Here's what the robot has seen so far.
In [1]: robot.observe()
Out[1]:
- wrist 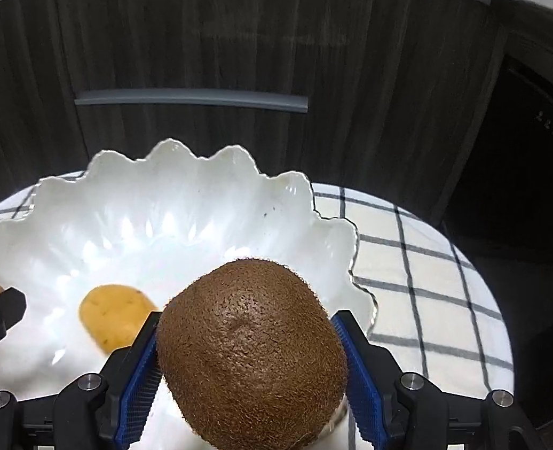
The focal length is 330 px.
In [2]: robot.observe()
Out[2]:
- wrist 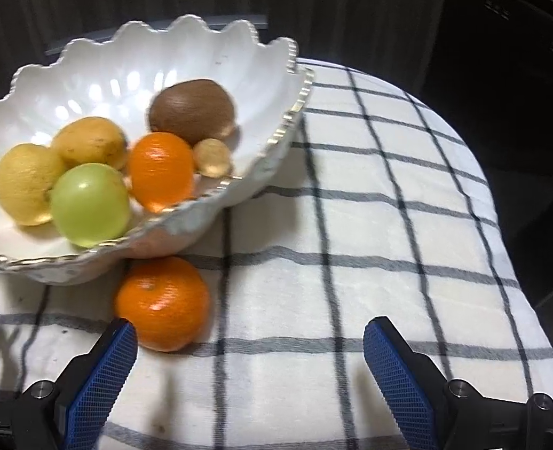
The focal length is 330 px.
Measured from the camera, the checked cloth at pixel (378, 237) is 20.2cm away.
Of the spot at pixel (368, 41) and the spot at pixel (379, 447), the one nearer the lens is the spot at pixel (379, 447).
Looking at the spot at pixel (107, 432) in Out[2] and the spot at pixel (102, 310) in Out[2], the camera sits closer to the spot at pixel (107, 432) in Out[2].
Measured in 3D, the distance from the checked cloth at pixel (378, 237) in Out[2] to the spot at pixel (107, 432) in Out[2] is 19.1cm.
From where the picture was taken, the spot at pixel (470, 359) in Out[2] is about 15.1cm away.
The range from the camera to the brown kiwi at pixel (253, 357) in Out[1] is 7.7cm.
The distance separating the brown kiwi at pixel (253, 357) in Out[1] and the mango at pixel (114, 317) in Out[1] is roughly 14.9cm.
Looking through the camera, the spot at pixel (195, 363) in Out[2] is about 14.9cm away.
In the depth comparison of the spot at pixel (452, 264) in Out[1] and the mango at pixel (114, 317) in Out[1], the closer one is the mango at pixel (114, 317) in Out[1].
